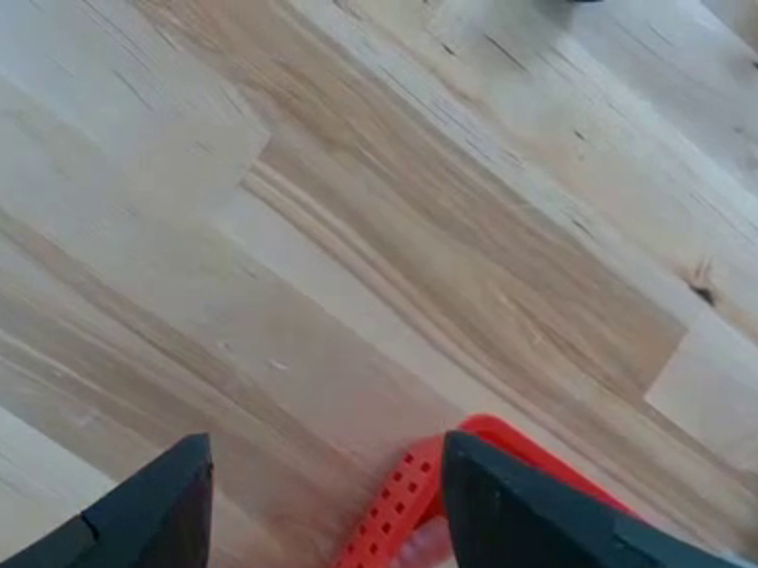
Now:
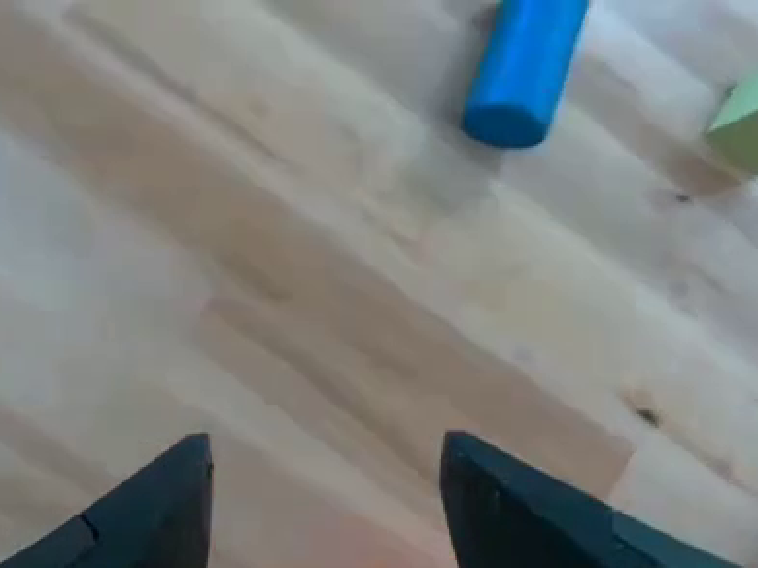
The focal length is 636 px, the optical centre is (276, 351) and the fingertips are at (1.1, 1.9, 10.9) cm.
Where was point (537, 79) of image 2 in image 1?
out of view
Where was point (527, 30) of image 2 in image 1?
out of view
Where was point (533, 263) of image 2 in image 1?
[600, 128]
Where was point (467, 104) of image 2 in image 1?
out of view
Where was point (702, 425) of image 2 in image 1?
out of view
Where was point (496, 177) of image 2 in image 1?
[566, 32]
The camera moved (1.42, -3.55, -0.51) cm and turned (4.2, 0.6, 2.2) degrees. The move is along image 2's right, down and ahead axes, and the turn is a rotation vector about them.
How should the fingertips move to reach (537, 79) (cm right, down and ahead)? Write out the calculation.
Match in image 1: out of view, so can't triangulate
Depth ≈ 21.5 cm
Right of the camera = (x - centre x) × depth / focal length = (537 - 276) × 21.5 / 636 = 8.8 cm
Down from the camera = (y - centre y) × depth / focal length = (79 - 351) × 21.5 / 636 = -9.2 cm
Offset = (right, down, depth) - fingertips = (8.8, -9.2, 21.5) - (1.1, 1.9, 10.9) = (7.7, -11.1, 10.6) cm
Between the fingers? no
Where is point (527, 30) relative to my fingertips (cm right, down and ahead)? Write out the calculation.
Match in image 1: out of view, so can't triangulate
Depth ≈ 21.8 cm
Right of the camera = (x - centre x) × depth / focal length = (527 - 276) × 21.8 / 636 = 8.6 cm
Down from the camera = (y - centre y) × depth / focal length = (30 - 351) × 21.8 / 636 = -11.0 cm
Offset = (right, down, depth) - fingertips = (8.6, -11.0, 21.8) - (1.1, 1.9, 10.9) = (7.5, -12.9, 10.9) cm
Between the fingers? no
